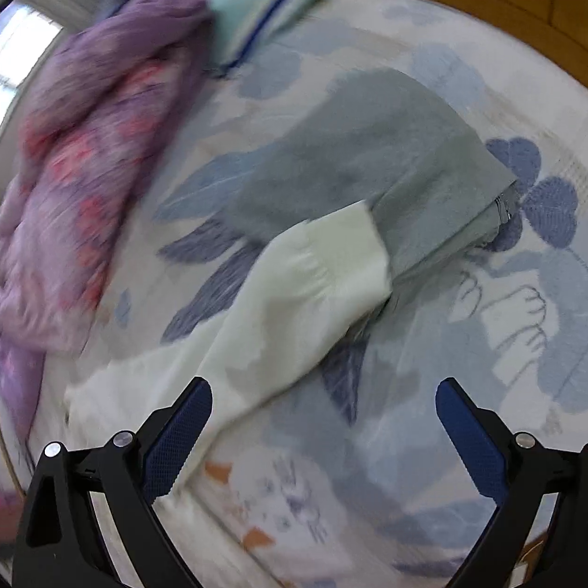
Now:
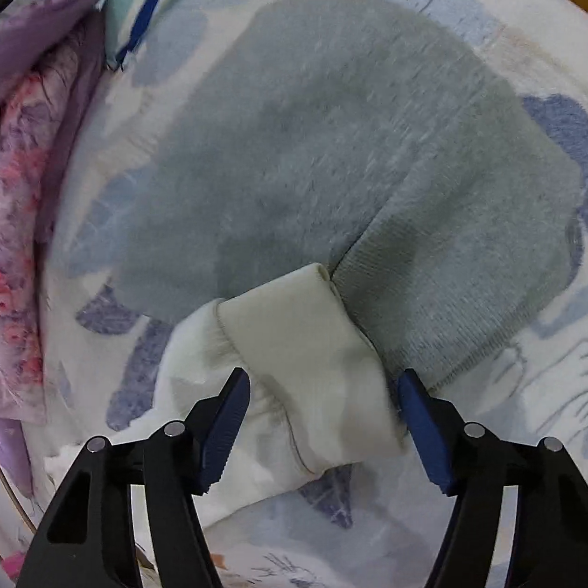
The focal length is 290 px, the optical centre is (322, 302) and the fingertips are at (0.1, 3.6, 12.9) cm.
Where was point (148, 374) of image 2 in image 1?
[222, 290]
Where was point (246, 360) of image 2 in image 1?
[318, 252]
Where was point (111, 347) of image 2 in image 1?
[189, 273]
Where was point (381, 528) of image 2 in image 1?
[378, 426]
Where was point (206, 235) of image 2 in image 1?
[305, 190]
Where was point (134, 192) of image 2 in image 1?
[239, 168]
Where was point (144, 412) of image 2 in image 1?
[213, 316]
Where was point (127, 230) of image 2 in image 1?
[231, 190]
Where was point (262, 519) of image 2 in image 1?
[285, 411]
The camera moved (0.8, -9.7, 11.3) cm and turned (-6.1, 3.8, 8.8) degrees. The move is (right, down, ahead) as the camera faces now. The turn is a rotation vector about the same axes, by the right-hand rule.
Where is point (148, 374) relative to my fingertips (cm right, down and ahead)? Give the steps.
Match in image 1: (222, 290)
Lens distortion: too large to triangulate
Depth by eye ≈ 22.6 cm
Right of the camera ≈ -16.0 cm
Down from the camera ≈ 6.7 cm
From the fingertips = (right, down, depth) - fingertips = (-16.0, 6.7, 22.6) - (0.1, 3.6, 12.9) = (-16.1, 3.1, 9.7) cm
Between the fingers? no
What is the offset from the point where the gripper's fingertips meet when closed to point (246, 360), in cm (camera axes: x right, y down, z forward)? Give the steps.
Match in image 1: (318, 252)
Lens distortion: small
With the camera's turn undone = (318, 252) rotated by (6.1, -3.8, -8.8) degrees = (288, 222)
Disparity in y = 222 - 360 = -138 px
Pixels from centre = 222 - 302 = -80 px
Depth = (focal length * move down - pixels from centre * move ahead) / disparity = (290 * (-9.7) - (-80) * 11.3) / (-138) = (-2813 - (-904)) / (-138) = -1909 / (-138) = 13.8 cm
Right of the camera ≈ -3.8 cm
Down from the camera ≈ 2.9 cm
From the fingertips = (right, down, depth) - fingertips = (-3.8, 2.9, 13.8) - (0.1, 3.6, 12.9) = (-3.9, -0.7, 0.9) cm
Between the fingers? maybe
